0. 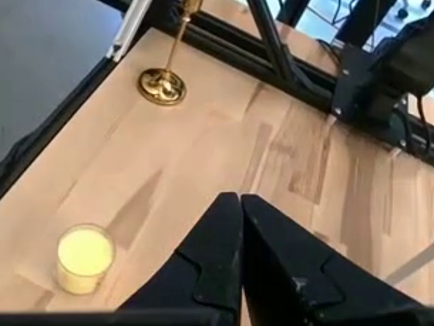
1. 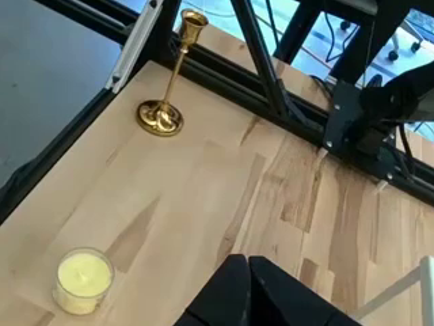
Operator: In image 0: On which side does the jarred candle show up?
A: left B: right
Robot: A: left
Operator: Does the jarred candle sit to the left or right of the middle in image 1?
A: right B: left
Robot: B: left
